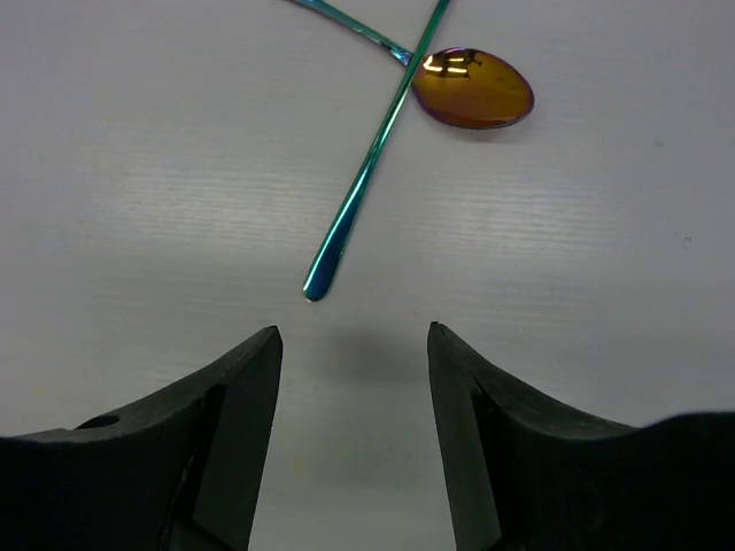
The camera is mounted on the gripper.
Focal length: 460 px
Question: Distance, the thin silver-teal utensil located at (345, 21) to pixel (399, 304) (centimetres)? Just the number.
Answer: 13

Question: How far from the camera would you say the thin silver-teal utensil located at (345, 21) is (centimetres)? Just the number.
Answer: 20

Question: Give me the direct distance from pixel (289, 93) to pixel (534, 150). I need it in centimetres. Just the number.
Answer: 11

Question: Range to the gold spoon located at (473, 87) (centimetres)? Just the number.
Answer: 19

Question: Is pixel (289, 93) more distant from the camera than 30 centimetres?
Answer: no

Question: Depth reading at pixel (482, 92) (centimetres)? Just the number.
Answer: 19

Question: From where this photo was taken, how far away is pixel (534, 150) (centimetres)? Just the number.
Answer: 20

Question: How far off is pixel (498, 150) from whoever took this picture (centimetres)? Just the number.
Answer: 20

